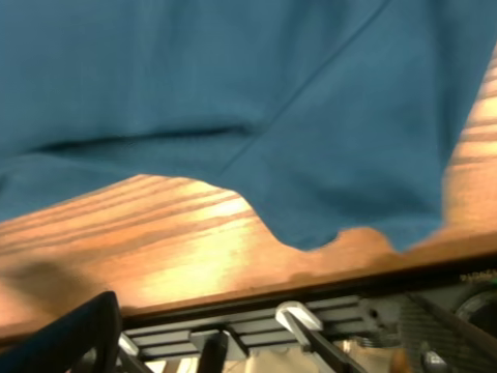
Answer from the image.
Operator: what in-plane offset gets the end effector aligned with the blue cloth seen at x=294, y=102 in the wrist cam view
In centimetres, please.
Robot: 1.6 cm to the right / 3.4 cm up.
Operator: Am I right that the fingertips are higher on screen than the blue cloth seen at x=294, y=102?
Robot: No.
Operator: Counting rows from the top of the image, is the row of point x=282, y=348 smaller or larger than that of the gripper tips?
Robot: Larger.
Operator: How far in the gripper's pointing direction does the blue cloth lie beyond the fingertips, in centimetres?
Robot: 12.9 cm.
